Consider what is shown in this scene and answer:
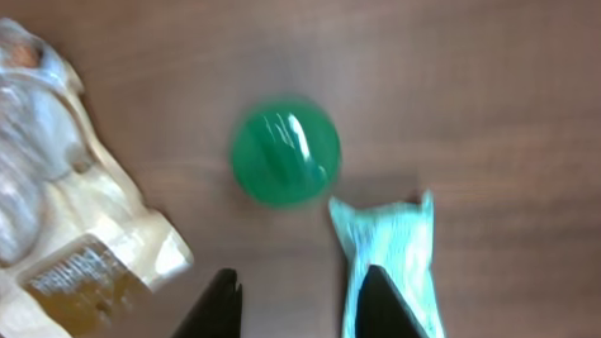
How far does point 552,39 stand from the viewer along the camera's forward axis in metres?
0.330

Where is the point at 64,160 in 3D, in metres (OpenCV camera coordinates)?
(-0.173, -0.006, 0.290)

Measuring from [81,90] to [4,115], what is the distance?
0.056m

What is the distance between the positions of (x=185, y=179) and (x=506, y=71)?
0.266m

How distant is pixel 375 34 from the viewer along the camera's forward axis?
1.056 feet

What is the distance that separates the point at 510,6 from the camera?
1.072 feet

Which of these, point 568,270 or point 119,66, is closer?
point 119,66

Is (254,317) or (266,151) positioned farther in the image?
(254,317)

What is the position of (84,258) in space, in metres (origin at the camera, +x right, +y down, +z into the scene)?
(-0.154, 0.064, 0.287)

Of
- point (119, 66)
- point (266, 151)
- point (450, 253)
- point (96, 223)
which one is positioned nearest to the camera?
point (266, 151)

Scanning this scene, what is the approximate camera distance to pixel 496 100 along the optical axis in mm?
330

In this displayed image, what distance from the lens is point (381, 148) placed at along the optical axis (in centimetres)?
32.6

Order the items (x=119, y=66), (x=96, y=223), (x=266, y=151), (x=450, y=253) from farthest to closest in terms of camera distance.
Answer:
(x=450, y=253), (x=119, y=66), (x=96, y=223), (x=266, y=151)

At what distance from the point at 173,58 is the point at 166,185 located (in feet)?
0.327

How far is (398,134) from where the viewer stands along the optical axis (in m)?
0.326

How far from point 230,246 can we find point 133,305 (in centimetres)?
8.9

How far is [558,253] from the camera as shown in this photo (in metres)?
0.338

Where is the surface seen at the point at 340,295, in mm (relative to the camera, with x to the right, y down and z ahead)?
(30, 99, 330)

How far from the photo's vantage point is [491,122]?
33.0 centimetres

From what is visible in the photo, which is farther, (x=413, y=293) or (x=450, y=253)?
(x=450, y=253)

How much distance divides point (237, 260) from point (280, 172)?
0.380 ft

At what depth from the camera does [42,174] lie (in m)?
0.287

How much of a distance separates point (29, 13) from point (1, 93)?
0.074m
